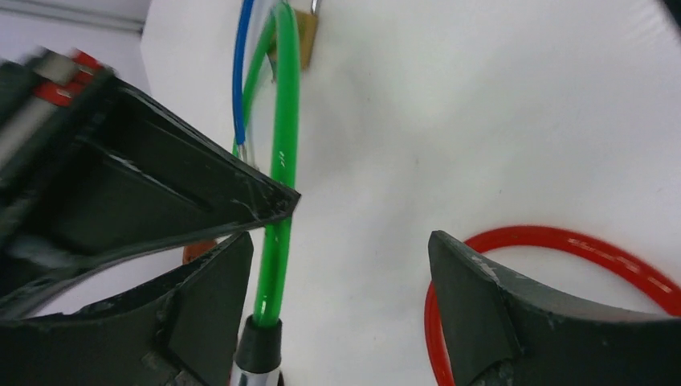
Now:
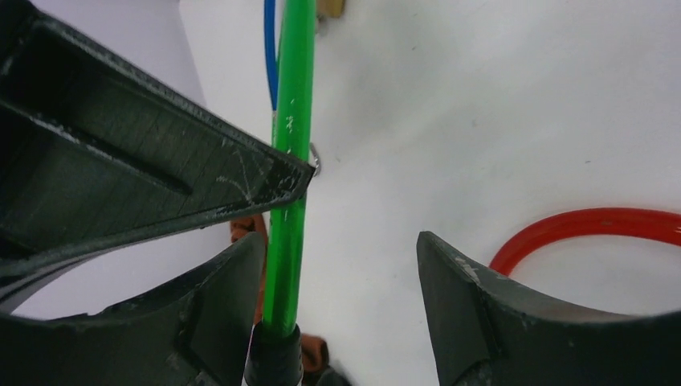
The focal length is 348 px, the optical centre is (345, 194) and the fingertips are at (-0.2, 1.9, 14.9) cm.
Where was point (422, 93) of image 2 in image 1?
[375, 138]
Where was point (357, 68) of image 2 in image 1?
[320, 116]
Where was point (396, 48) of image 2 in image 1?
[353, 100]
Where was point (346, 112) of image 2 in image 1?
[309, 153]
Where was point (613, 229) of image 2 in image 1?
[520, 241]
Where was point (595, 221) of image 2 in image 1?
[507, 236]
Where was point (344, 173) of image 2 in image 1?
[309, 206]
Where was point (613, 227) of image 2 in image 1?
[520, 239]
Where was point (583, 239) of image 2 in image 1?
[500, 250]
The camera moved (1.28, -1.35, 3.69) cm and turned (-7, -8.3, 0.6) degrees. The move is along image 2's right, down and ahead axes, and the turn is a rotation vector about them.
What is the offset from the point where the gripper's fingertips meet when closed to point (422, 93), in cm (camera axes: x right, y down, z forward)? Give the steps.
Match in image 1: (375, 138)
Lens distortion: small
Corrected for the turn = (375, 138) rotated by (7, 8.3, -0.6) degrees = (428, 91)
Shift in x = 428 - 422 = 6 px, too small to triangulate
Depth ≈ 23.9 cm
Right of the camera = (x - centre x) · depth / focal length = (422 - 345) · 23.9 / 348 = 5.3 cm
Down from the camera = (y - centre y) · depth / focal length = (93 - 194) · 23.9 / 348 = -6.9 cm
Offset = (right, down, depth) - fingertips = (5.3, -6.9, 23.9) - (-0.2, 1.9, 14.9) = (5.5, -8.8, 9.0) cm
Between the fingers? no
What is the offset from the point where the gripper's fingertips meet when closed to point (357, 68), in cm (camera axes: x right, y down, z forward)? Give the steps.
Match in image 1: (320, 116)
Lens distortion: small
Corrected for the turn = (320, 116) rotated by (7, 8.3, -0.6) degrees = (369, 70)
Shift in x = 369 - 357 = 12 px
Pixels from centre = 369 - 345 = 24 px
Depth = (focal length · move right - pixels from centre · move ahead) / shift = (348 · 1.28 - 24 · 3.69) / 12 = (445.44 - 88.56) / 12 = 356.88 / 12 = 29.7 cm
Right of the camera = (x - centre x) · depth / focal length = (357 - 345) · 29.7 / 348 = 1.0 cm
Down from the camera = (y - centre y) · depth / focal length = (68 - 194) · 29.7 / 348 = -10.8 cm
Offset = (right, down, depth) - fingertips = (1.0, -10.8, 29.7) - (-0.2, 1.9, 14.9) = (1.2, -12.7, 14.8) cm
Between the fingers? no
